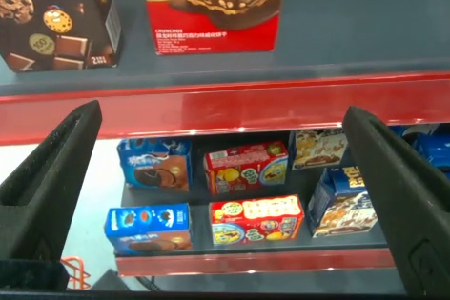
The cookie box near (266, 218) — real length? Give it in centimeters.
12.9 cm
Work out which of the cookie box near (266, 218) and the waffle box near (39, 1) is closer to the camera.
the waffle box
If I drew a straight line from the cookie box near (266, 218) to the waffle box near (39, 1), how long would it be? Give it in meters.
0.366 m
